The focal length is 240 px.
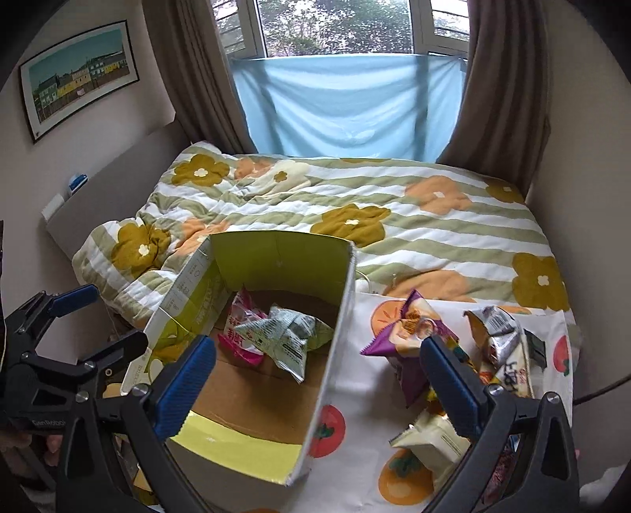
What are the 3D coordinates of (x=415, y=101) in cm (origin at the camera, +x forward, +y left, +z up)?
(100.4, -54.5, 90.8)

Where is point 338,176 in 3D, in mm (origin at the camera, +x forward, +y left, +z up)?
(1021, -103, 409)

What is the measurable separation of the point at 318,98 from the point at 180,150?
2.907 feet

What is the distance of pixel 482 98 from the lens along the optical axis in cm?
71.3

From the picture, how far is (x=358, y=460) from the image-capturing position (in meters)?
0.237

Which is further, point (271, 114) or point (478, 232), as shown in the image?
point (271, 114)

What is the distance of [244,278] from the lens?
0.421 m

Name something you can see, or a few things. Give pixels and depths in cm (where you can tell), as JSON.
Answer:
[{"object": "headboard shelf", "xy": [90, 189]}, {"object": "blue sheet", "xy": [347, 102], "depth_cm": 111.7}, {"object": "purple bag", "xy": [408, 326], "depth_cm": 28.6}, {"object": "pale green-white snack bag", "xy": [286, 335], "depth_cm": 27.9}, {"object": "pink snack bag", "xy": [250, 353], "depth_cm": 34.5}, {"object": "striped flower quilt", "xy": [375, 205], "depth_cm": 86.5}]

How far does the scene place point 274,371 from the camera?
33.6cm

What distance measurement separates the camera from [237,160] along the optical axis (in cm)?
118.3

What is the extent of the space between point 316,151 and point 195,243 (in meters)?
0.961

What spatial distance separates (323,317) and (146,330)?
0.274 m

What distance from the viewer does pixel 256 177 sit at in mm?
1093

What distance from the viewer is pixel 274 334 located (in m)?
0.279

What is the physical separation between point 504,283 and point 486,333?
44.1 cm

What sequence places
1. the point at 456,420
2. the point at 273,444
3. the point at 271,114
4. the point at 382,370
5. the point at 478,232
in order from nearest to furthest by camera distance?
the point at 456,420 → the point at 273,444 → the point at 382,370 → the point at 478,232 → the point at 271,114

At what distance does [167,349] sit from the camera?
300 millimetres

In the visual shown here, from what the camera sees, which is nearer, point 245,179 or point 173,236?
point 173,236
